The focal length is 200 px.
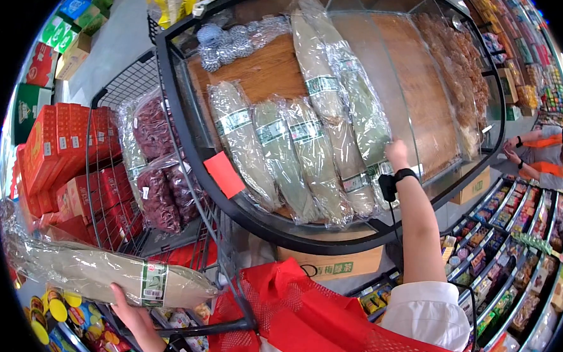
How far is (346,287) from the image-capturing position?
138.0 cm

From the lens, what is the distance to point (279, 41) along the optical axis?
0.539 m

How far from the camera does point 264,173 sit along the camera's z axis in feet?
1.812

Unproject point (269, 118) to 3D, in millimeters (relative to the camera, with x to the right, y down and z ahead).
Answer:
(-35, -162, 532)

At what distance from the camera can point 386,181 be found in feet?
1.344

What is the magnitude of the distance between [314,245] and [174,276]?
0.321 meters

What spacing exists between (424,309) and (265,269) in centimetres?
43.0

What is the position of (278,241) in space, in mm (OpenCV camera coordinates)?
(-7, 149, 431)

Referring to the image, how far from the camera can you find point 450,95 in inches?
23.34

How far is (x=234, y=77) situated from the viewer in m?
0.547

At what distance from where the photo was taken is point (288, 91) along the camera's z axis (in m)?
0.548

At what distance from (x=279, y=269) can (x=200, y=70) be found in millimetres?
649

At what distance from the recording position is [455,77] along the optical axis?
0.526 m

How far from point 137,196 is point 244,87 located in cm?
61.6

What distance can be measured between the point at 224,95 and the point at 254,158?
0.209 metres

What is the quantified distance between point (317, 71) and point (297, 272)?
0.575 meters

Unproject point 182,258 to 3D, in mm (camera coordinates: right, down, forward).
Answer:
(-272, 217, 448)

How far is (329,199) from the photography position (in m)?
0.555
